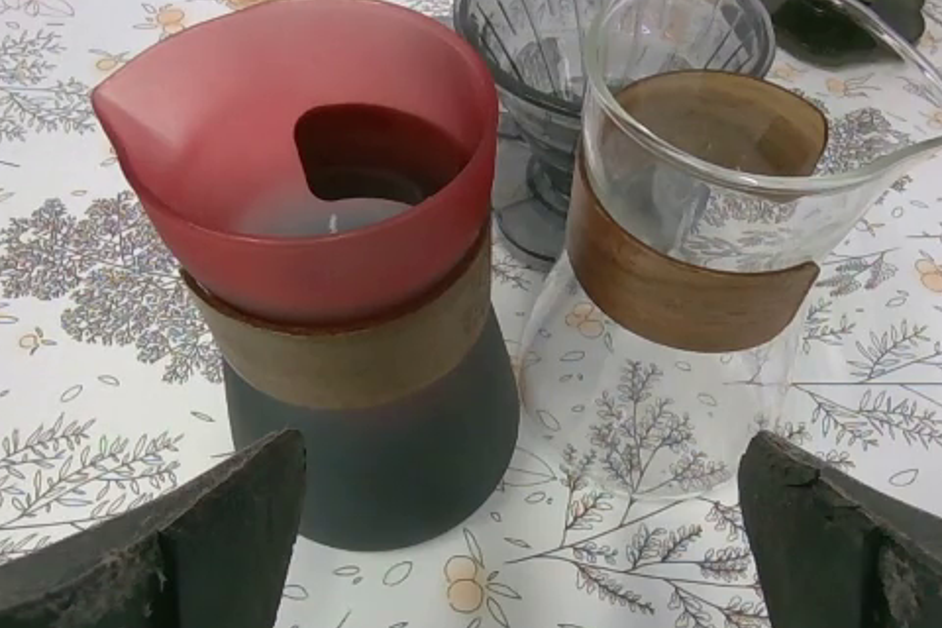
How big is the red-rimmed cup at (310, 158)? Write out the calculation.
Real size: about 6.9 cm
Opposite edges: (161, 233), (485, 71)
Size in the image = sqrt((485 - 161)^2 + (233 - 71)^2) = 362 px
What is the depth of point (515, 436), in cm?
25.1
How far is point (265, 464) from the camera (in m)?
0.130
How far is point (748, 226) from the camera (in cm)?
16.0
